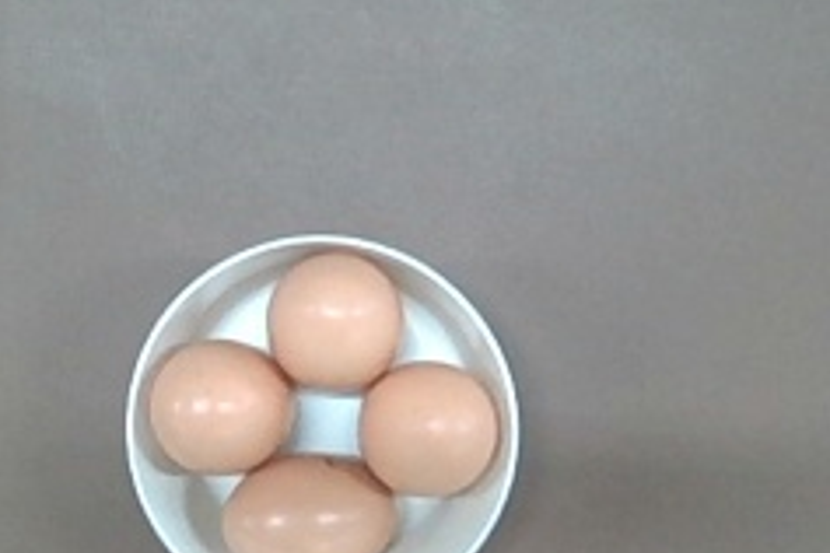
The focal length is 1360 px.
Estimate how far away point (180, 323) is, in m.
0.42
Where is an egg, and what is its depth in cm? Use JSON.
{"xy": [306, 516], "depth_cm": 41.9}
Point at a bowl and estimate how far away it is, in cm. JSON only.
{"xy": [229, 302], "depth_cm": 43.2}
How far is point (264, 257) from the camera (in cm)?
41.2
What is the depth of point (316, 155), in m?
0.45
